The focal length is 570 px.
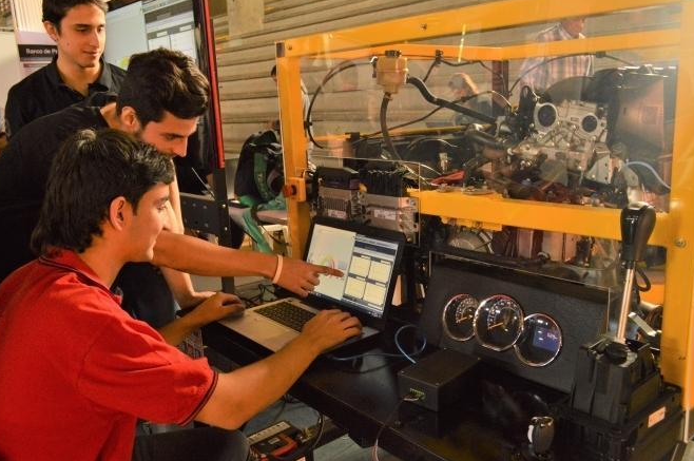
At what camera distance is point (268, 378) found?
1.17 metres

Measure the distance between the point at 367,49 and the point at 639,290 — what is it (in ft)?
3.22

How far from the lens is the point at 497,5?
1179 mm

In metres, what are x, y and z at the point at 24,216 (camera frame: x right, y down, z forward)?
(-0.91, -0.04, 1.59)

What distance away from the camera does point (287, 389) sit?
120 cm

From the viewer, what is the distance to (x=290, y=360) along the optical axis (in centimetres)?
122

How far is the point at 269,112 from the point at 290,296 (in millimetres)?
4353

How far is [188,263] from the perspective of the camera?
1616 mm

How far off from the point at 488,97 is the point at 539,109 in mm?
503

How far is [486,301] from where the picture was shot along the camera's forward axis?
1235 mm

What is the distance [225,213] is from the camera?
196 cm

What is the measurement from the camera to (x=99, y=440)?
3.42 ft

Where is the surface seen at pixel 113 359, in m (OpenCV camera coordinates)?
(-0.39, 0.21, 0.94)

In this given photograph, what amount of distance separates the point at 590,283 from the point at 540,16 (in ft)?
1.79

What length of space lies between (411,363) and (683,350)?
1.78 feet

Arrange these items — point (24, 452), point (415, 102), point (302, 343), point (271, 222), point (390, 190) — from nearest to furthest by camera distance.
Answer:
point (24, 452), point (302, 343), point (390, 190), point (415, 102), point (271, 222)

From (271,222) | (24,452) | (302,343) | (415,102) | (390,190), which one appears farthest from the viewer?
(271,222)

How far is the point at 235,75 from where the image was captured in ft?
20.3

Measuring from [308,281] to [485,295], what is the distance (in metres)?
0.52

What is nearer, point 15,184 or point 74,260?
point 74,260

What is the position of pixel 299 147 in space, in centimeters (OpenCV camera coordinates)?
(-16, -28, 187)

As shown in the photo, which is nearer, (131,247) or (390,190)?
(131,247)
